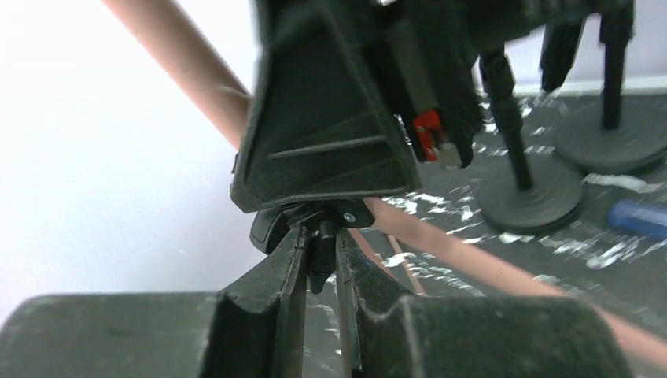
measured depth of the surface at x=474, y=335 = 3.1cm
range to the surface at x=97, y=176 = 39.0cm
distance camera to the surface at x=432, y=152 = 10.5cm
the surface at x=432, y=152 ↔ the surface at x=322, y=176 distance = 3.9cm
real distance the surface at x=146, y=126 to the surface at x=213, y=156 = 9.1cm
